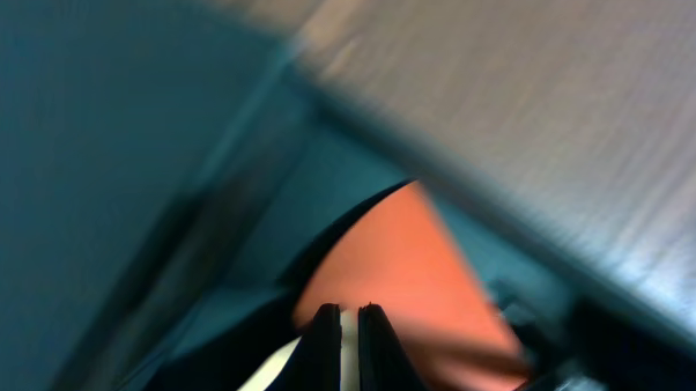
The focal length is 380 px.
Looking at this photo, what's the depth of the surface at (339,226)? Roughly is fine. Answer in a sentence. From the lens, the surface at (339,226) is about 169 mm away.
How far from the camera would you say the surface at (674,175) is? Roughly is fine. Answer in a sentence. The surface at (674,175) sits 175 mm from the camera.
Estimate the camera's range to the surface at (426,187). Roughly is fine. Answer in a sentence. Seen from the camera, the surface at (426,187) lies at a depth of 171 mm.
What's the as-the-crow-flies distance from the surface at (256,211) to the surface at (426,187)? Roughly is fine. Answer in a sentence. The real-world distance between the surface at (256,211) and the surface at (426,187) is approximately 78 mm.
What distance separates the surface at (288,318) from the camera? Roughly is fine. Answer in a sentence. The estimated depth of the surface at (288,318) from the camera is 168 mm.
How far does the surface at (481,186) sit from the surface at (339,226)? Roughly is fine. Answer in a sentence. The 3D distance between the surface at (339,226) and the surface at (481,186) comes to 68 mm.
Estimate the real-world distance between the surface at (288,318) and the surface at (246,228). Roughly is fine. Answer in a sentence. The estimated distance from the surface at (246,228) to the surface at (288,318) is 44 mm.
